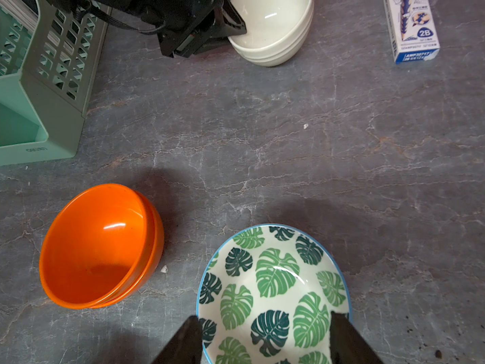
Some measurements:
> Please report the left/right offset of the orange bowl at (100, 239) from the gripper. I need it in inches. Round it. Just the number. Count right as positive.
-7
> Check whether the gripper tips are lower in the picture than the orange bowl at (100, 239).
yes
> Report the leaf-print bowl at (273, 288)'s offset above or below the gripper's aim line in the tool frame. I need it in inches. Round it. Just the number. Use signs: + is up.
-3
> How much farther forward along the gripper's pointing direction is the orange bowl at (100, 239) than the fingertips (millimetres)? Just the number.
147
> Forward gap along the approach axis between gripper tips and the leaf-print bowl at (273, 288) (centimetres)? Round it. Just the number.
10
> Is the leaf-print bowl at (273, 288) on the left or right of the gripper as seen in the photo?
right
